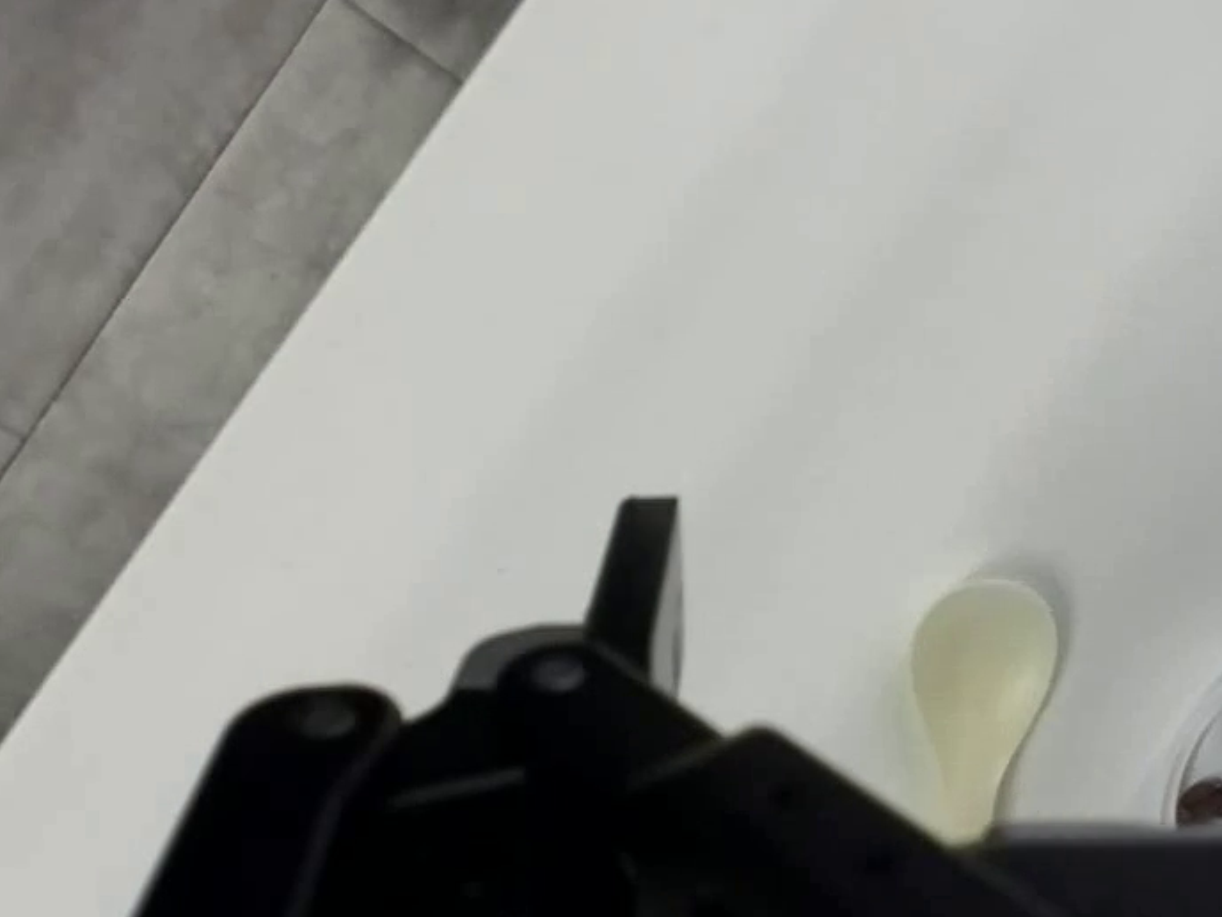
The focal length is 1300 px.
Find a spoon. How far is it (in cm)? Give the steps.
Position in the image: (983, 651)
Endpoints: (917, 709), (1039, 709)
Size in pixels = 1039 − 917 = 122 px
True size ≈ 3.0 cm
Depth = focal length × true size ÷ size in pixels = 1300 × 3.0 ÷ 122 = 32.0 cm
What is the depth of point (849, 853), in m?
0.09
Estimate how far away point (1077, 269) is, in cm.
30.3
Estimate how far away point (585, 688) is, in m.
0.11
